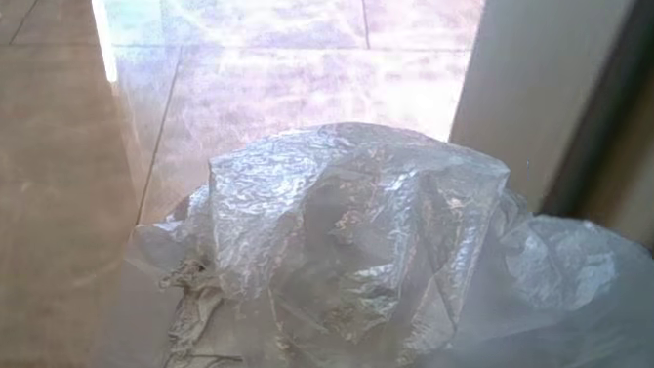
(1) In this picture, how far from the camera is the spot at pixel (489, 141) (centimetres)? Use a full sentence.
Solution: The image puts the spot at pixel (489, 141) at a depth of 44.8 centimetres.
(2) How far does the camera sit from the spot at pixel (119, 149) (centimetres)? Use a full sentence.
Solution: Along the camera's viewing axis, the spot at pixel (119, 149) is 113.1 centimetres out.
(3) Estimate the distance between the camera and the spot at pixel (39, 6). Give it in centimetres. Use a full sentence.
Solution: The estimated depth of the spot at pixel (39, 6) from the camera is 150.2 centimetres.
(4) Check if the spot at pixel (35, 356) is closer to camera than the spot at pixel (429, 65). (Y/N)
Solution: Y
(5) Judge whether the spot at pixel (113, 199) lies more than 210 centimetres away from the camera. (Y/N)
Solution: N
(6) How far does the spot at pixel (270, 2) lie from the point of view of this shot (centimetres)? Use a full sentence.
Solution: The distance between the camera and the spot at pixel (270, 2) comes out to 156.6 centimetres.
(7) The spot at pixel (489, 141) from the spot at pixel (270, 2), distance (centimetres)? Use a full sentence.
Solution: As the crow flies, the spot at pixel (489, 141) to the spot at pixel (270, 2) is 121.8 centimetres.
